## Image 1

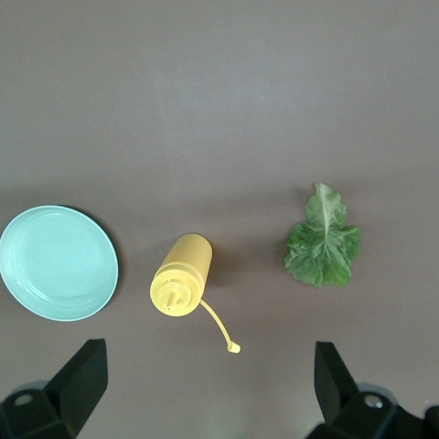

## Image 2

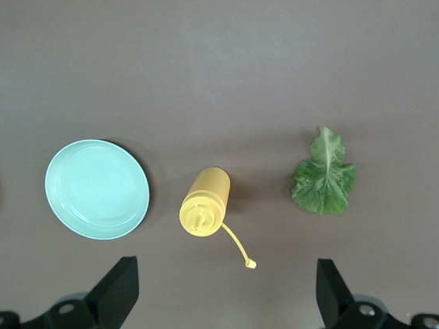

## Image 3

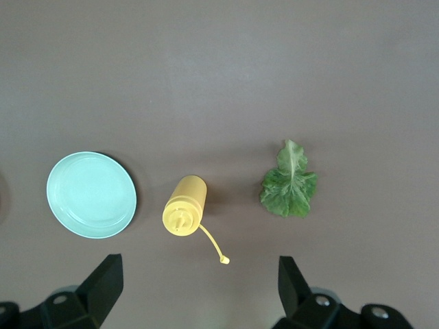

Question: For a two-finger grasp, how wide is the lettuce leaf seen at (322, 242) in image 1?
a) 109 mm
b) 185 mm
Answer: a) 109 mm

